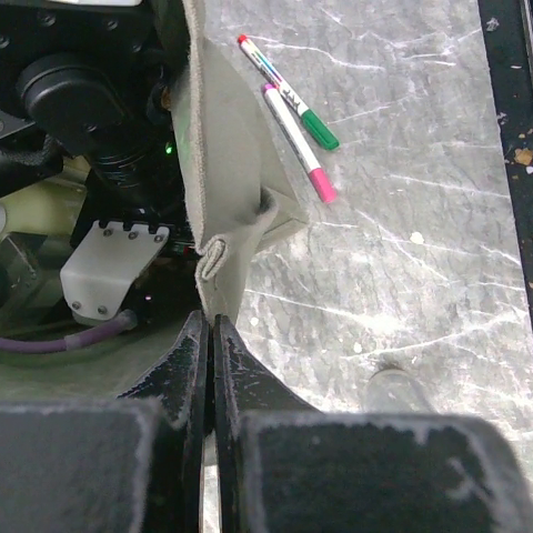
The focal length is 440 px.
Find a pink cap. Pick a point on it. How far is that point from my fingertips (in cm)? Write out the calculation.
Where the fingertips would meet: at (221, 324), depth: about 14.9 cm
Pink cap: at (321, 182), depth: about 38.1 cm
Ahead = object depth - fingertip depth = 38.1 - 14.9 = 23.2 cm
Right of the fingertips: about 9.0 cm
Down from the fingertips: about -9.5 cm
Total distance = sqrt(ahead^2 + right^2 + down^2) = sqrt(23.2^2 + 9.0^2 + (-9.5)^2) = 26.6 cm
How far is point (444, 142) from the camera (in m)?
0.360
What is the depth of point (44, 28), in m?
0.145
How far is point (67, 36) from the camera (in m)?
0.152
